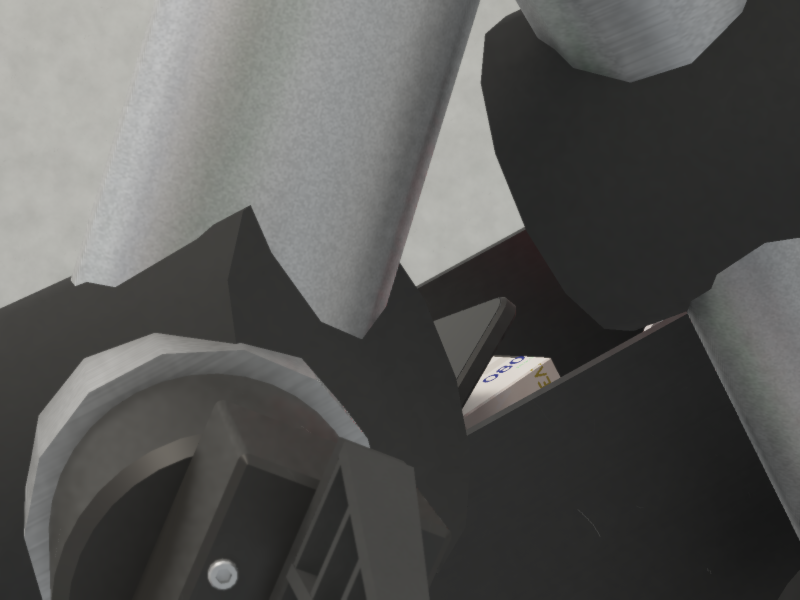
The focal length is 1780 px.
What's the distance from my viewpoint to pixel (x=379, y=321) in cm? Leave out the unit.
44.9
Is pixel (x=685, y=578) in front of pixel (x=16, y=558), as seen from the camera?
no
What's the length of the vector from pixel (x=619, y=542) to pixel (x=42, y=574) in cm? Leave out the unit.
29.0
